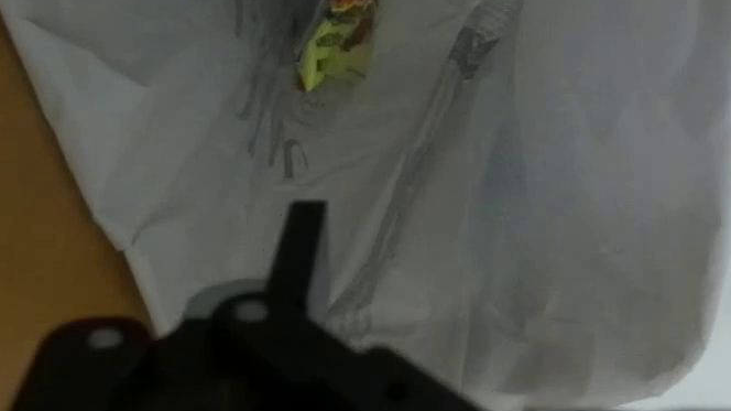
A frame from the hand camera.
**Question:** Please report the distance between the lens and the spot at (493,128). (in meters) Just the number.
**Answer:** 0.367

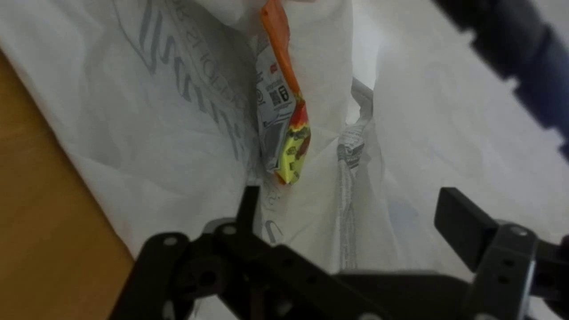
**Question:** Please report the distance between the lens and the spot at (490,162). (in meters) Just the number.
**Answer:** 0.199

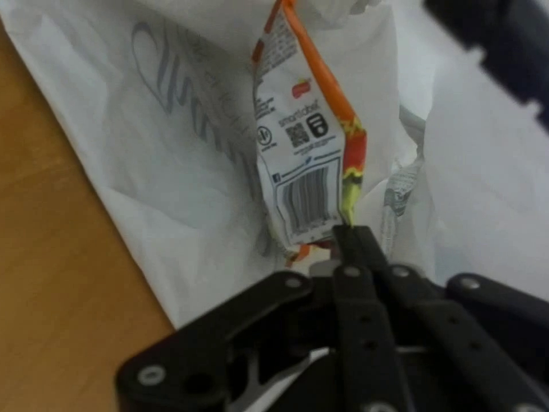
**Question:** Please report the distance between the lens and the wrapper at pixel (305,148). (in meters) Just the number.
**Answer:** 0.182

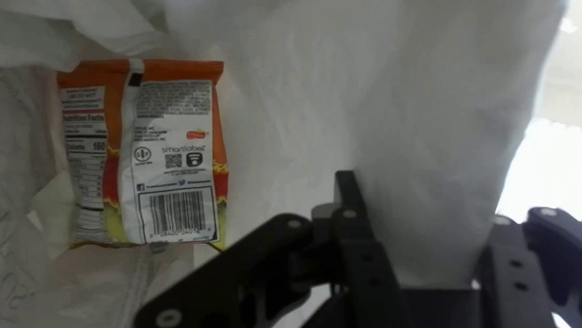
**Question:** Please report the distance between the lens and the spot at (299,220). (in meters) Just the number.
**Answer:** 0.121

